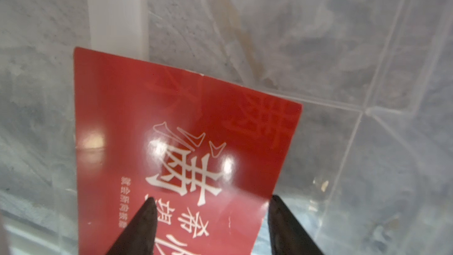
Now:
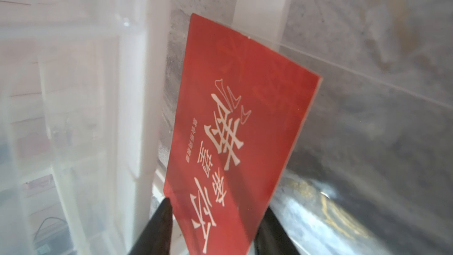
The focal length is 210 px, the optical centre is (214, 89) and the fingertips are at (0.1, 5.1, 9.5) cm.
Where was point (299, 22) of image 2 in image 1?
[173, 57]
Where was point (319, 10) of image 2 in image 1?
[188, 46]
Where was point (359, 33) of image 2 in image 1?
[224, 64]
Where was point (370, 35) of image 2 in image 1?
[231, 65]
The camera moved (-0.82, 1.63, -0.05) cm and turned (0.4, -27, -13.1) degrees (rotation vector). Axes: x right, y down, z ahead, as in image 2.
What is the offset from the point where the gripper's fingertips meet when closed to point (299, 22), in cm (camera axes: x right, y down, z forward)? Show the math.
Match in image 1: (173, 57)
Lens distortion: small
With the camera's turn undone = (173, 57) rotated by (-0.4, 27, 13.1) degrees = (282, 61)
Disparity in y = 61 − 22 = 39 px
Pixels from centre = 61 − 89 = -28 px
Depth = (focal length × move down − pixels from centre × move ahead) / disparity = (210 × 1.63 − (-28) × (-0.05)) / 39 = (342.3 − 1.4) / 39 = 340.9 / 39 = 8.7 cm
Right of the camera ≈ 3.6 cm
Down from the camera ≈ -2.6 cm
From the fingertips = (right, down, depth) − fingertips = (3.6, -2.6, 8.7) − (0.1, 5.1, 9.5) = (3.5, -7.7, -0.8) cm
Between the fingers? no
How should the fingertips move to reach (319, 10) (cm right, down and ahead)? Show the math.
Match in image 1: (188, 46)
Lens distortion: small
With the camera's turn undone = (188, 46) rotated by (-0.4, 27, 13.1) degrees = (301, 52)
Disparity in y = 52 − 10 = 42 px
Pixels from centre = 52 − 89 = -37 px
Depth = (focal length × move down − pixels from centre × move ahead) / disparity = (210 × 1.63 − (-37) × (-0.05)) / 42 = (342.3 − 1.85) / 42 = 340.45 / 42 = 8.1 cm
Right of the camera ≈ 4.1 cm
Down from the camera ≈ -2.9 cm
From the fingertips = (right, down, depth) − fingertips = (4.1, -2.9, 8.1) − (0.1, 5.1, 9.5) = (4.0, -8.0, -1.4) cm
Between the fingers? no
